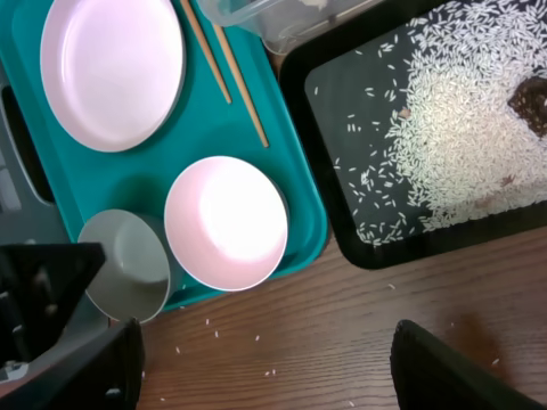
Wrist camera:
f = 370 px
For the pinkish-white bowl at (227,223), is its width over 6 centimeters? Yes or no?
yes

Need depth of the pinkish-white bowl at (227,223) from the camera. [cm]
36.7 centimeters

